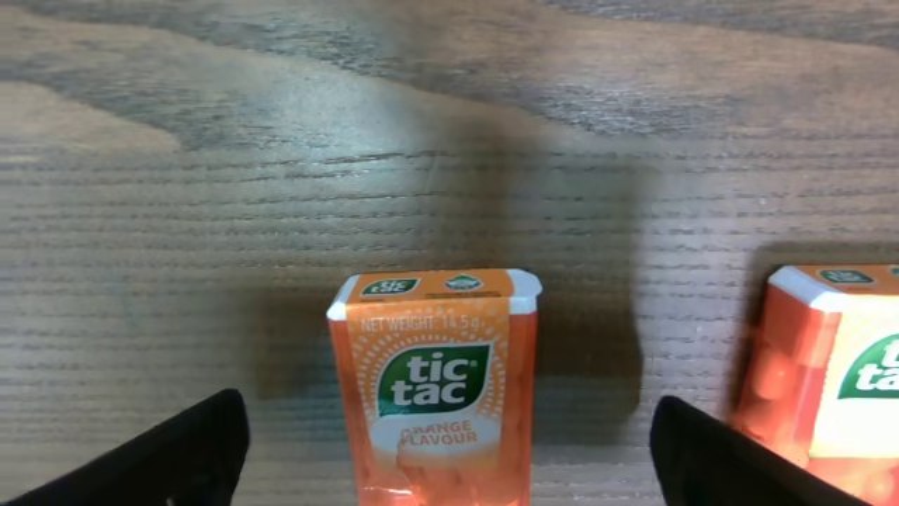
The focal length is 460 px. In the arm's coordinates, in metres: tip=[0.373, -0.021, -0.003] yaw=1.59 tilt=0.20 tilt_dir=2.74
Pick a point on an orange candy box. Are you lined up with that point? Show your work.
Orange candy box: at (437, 380)
Where the gripper would land: (440, 422)
Error right in the picture ≈ -0.001 m
Error up in the picture ≈ 0.015 m
Picture right, in the arm's axes = (cos(yaw), sin(yaw)) = (cos(1.59), sin(1.59)) = (-0.019, 1.000)
Picture up, in the arm's axes = (-sin(yaw), cos(yaw)) = (-1.000, -0.019)
Move = error right * picture right + error up * picture up = -0.001 * (-0.019, 1.000) + 0.015 * (-1.000, -0.019) = (-0.015, -0.001) m
New position = tip + move = (0.373, -0.021) + (-0.015, -0.001) = (0.358, -0.022) m
Length of the move = sqrt((-0.015)^2 + (-0.001)^2) = 0.015 m
Lined up (within 0.02 m)? 0.015 < 0.02, so yes
